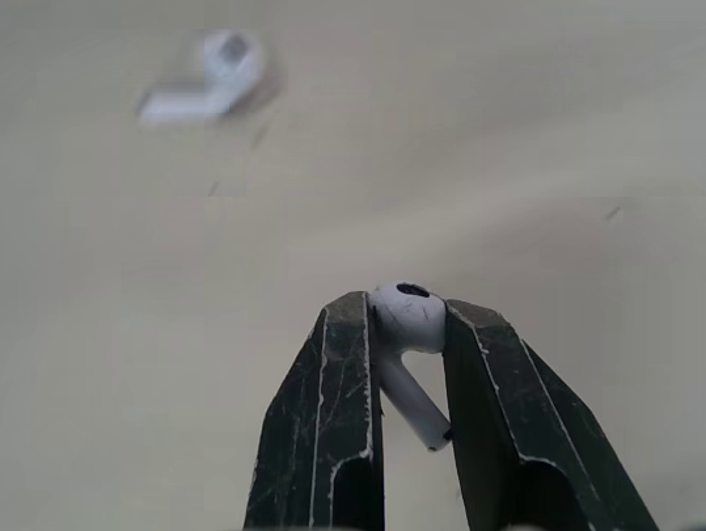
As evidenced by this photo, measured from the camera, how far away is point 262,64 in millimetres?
122

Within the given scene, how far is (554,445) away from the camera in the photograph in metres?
0.060

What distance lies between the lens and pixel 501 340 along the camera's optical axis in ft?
0.248

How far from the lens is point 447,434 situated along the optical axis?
9.2 centimetres

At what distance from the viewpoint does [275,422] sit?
0.213 ft

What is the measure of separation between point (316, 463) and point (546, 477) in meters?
0.027

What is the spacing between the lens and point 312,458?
60mm

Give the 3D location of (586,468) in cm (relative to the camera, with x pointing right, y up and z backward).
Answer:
(2.7, -2.4, -5.8)

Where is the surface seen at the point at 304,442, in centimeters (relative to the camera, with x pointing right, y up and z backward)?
(-0.6, -2.1, -6.1)

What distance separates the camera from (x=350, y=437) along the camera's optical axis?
0.061m

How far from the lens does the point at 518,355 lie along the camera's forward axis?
0.073 meters

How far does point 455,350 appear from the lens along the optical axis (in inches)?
3.37

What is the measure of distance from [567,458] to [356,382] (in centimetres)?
2.7

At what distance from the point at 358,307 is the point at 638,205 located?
0.294ft

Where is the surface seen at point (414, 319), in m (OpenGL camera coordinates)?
(0.011, -0.010, -0.093)
